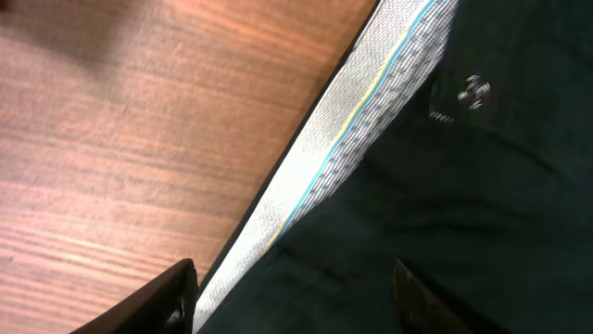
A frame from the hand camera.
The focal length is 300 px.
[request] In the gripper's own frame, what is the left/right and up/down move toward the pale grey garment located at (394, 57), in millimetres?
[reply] Aligning the claw with the pale grey garment located at (394, 57) in the tool frame takes 46 mm right and 57 mm up.
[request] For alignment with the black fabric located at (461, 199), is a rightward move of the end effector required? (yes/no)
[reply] yes
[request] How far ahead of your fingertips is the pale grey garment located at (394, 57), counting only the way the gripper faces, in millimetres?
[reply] The pale grey garment located at (394, 57) is 76 mm ahead.
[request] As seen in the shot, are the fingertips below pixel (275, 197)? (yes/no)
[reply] Yes.
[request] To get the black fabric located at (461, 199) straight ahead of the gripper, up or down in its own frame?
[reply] In the gripper frame, pointing straight at the black fabric located at (461, 199) requires the gripper to move down.
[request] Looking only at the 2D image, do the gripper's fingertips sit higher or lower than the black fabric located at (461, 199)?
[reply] The gripper's fingertips are lower in the 2D image.
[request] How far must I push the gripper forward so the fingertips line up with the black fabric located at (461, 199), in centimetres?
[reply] Something like 7.7 cm.
